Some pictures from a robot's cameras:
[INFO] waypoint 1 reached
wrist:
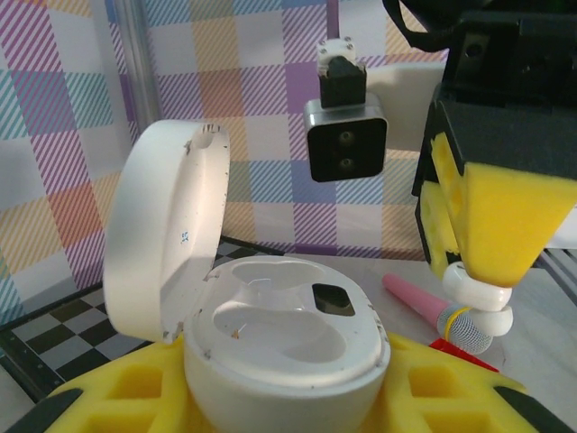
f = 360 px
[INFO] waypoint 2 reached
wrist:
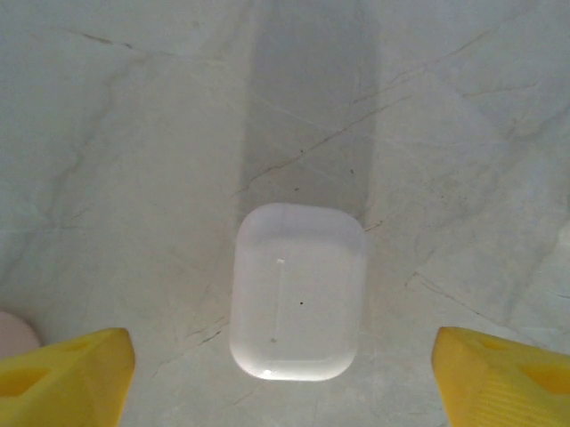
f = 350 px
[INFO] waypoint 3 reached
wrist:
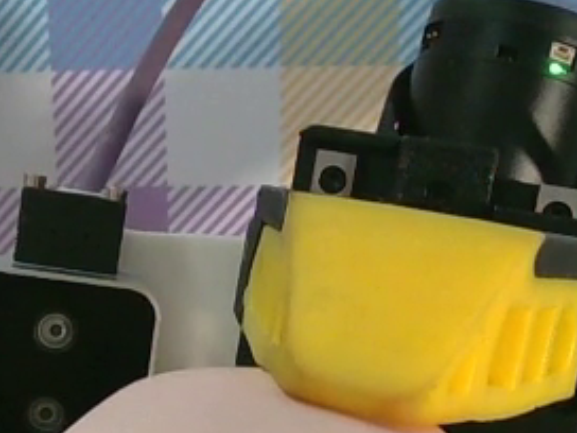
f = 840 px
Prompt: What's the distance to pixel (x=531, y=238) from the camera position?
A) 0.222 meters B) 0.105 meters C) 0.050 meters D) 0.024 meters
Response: B) 0.105 meters

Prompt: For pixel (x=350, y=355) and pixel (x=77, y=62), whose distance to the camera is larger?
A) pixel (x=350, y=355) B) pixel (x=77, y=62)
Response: B) pixel (x=77, y=62)

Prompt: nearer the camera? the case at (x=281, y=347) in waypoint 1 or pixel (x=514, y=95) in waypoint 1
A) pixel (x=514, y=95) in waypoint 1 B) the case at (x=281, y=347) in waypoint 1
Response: B) the case at (x=281, y=347) in waypoint 1

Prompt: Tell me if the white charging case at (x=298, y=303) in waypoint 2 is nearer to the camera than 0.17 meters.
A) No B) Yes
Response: B) Yes

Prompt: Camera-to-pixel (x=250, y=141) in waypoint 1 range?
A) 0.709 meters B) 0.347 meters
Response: A) 0.709 meters

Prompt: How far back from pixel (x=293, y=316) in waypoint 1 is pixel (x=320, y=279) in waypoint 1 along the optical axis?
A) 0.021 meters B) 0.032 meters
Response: A) 0.021 meters

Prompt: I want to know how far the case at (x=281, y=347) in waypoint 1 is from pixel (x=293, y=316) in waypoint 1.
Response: 0.008 meters

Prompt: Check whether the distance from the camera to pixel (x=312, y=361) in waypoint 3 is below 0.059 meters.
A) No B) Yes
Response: A) No

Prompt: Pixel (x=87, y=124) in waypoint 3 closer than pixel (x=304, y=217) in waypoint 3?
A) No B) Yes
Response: A) No

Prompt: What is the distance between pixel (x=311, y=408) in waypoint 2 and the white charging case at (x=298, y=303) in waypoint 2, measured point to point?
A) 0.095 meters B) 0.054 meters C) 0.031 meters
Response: B) 0.054 meters

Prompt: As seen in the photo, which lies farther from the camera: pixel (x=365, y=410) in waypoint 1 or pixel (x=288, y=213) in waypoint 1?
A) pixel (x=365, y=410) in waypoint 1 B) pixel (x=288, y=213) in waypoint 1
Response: B) pixel (x=288, y=213) in waypoint 1

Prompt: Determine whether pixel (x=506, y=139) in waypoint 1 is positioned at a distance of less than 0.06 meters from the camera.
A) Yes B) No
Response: B) No

